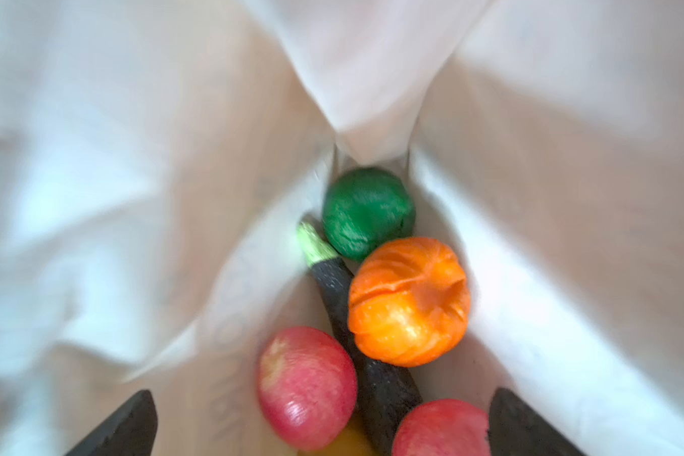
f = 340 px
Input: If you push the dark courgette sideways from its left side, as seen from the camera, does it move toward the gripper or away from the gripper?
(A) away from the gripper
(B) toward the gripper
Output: (A)
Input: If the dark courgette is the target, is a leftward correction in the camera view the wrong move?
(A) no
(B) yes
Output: (B)
